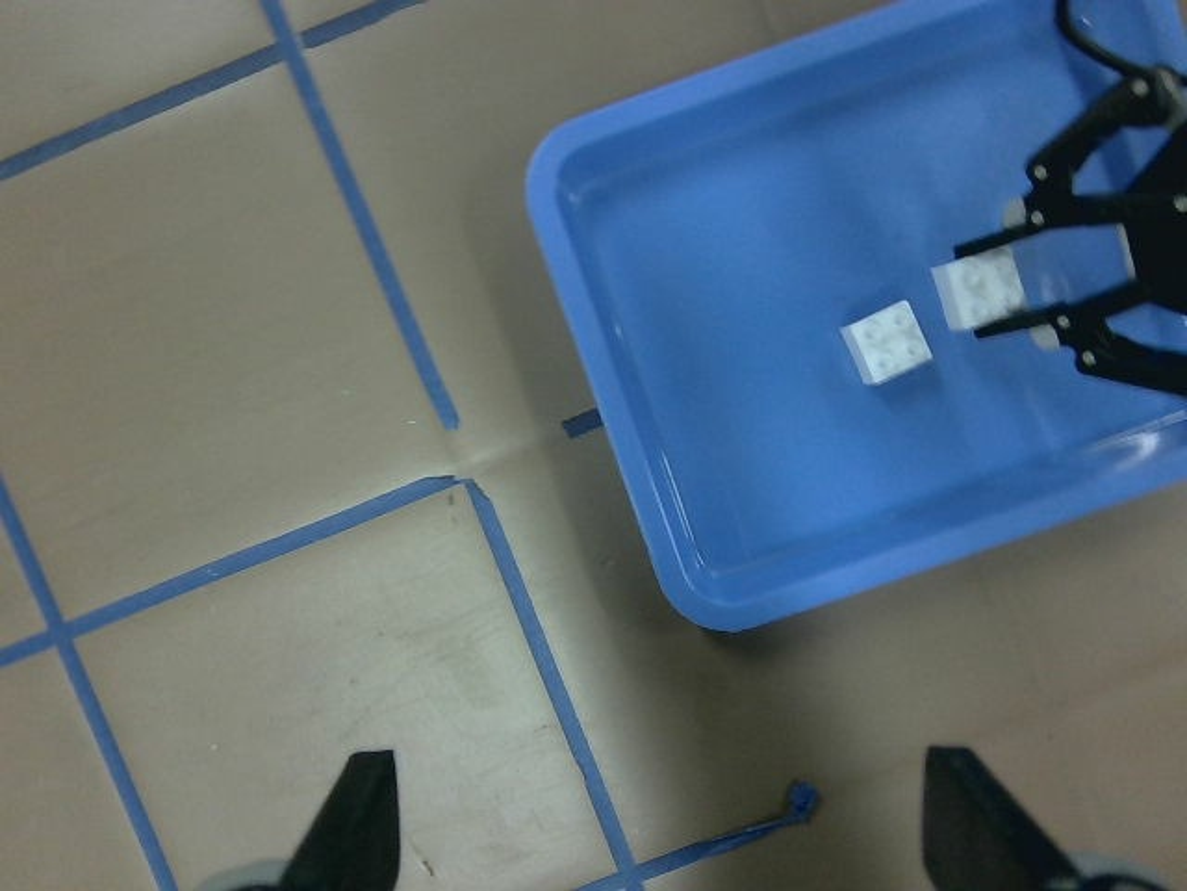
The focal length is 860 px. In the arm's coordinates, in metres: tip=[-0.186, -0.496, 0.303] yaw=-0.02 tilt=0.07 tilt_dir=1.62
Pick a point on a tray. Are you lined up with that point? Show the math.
Tray: at (735, 212)
Going straight down, the gripper lands at: (624, 532)
Error right in the image ≈ 0.062 m
Error up in the image ≈ 0.173 m
Image right, in the arm's axes = (cos(yaw), sin(yaw)) = (cos(-0.02), sin(-0.02)) = (1.000, -0.020)
Image up, in the arm's axes = (-sin(yaw), cos(yaw)) = (0.020, 1.000)
Move = error right × image right + error up × image up = 0.062 × (1.000, -0.020) + 0.173 × (0.020, 1.000) = (0.065, 0.172) m
Goal = tip + move = (-0.186, -0.496) + (0.065, 0.172) = (-0.121, -0.324) m
Distance to move = √(0.065² + 0.172²) = 0.184 m
Lined up (within 0.02 m)? 0.184 ≥ 0.02, so no
